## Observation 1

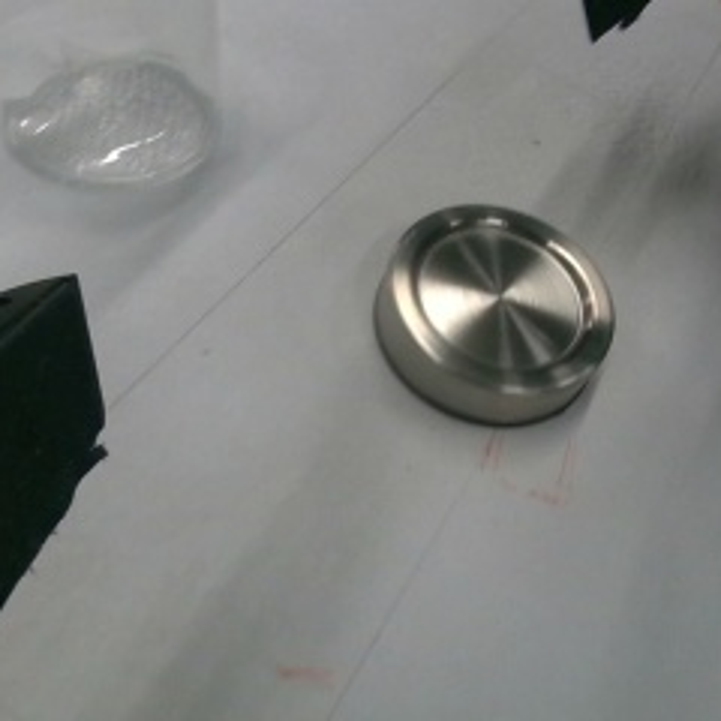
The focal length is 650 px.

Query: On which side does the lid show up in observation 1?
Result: right
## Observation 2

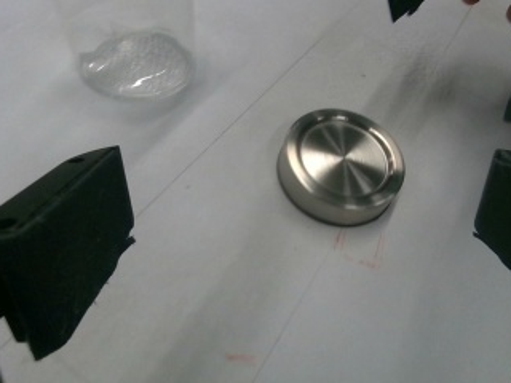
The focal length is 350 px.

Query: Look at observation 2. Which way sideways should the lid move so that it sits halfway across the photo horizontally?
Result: left
